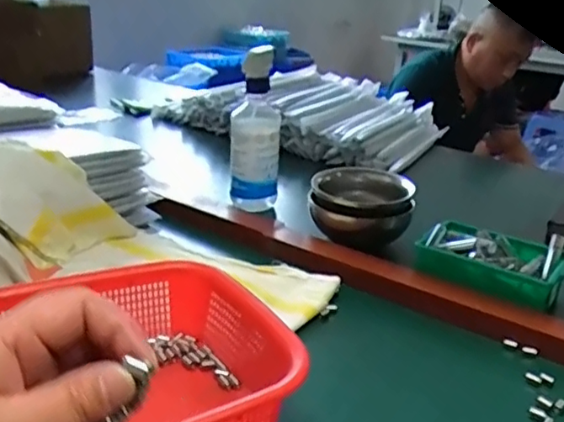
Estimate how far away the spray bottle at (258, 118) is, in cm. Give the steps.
Endpoints: (258, 46), (255, 212)
True size ≈ 22.8 cm
Size in the image = sqrt((258 - 255)^2 + (212 - 46)^2) = 166 px
Focal length ≈ 600 px
Distance = focal length * true size / size in the image = 600 * 22.8 / 166 = 82.4 cm
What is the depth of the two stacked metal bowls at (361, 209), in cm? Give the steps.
Endpoints: (307, 206), (415, 206)
True size ≈ 13.6 cm
Size in the image = 415 - 307 = 108 px
Distance = focal length * true size / size in the image = 600 * 13.6 / 108 = 75.6 cm
